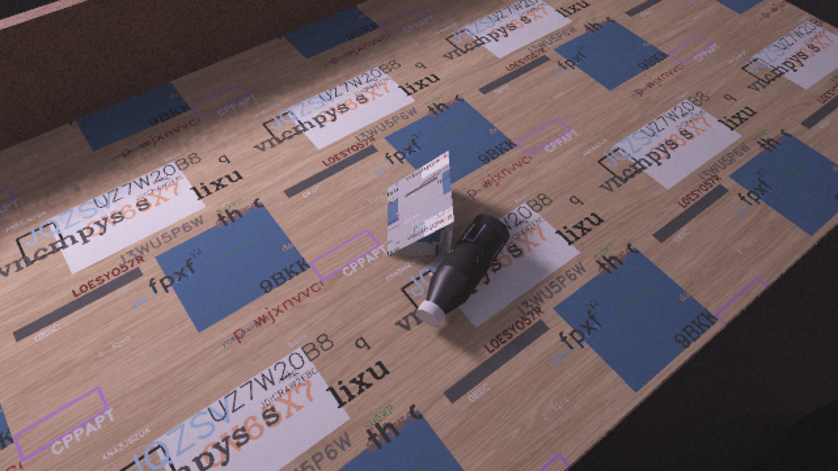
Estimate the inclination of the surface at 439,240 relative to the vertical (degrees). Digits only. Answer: 0
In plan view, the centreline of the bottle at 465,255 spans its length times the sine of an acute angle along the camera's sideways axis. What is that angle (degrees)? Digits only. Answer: 32
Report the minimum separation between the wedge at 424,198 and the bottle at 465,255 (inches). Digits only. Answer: 0.2
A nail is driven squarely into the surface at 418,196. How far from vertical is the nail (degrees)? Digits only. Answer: 42
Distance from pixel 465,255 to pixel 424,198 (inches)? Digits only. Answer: 3.9
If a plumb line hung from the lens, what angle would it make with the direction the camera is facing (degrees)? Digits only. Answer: 35
